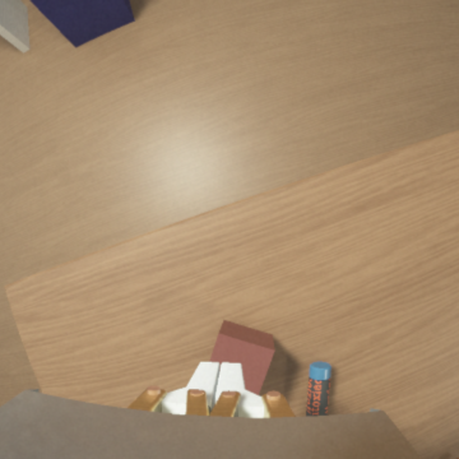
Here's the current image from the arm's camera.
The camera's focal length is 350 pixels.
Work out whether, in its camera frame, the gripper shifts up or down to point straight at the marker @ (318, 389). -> Head down to aim at the marker @ (318, 389).
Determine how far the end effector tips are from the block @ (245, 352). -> I'd put it at 67 millimetres.
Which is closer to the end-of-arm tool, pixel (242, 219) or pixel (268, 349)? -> Pixel (268, 349) is the nearer one.
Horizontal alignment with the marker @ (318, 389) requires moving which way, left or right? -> Confirmed: right.
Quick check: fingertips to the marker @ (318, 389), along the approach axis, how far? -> Close to 85 millimetres.
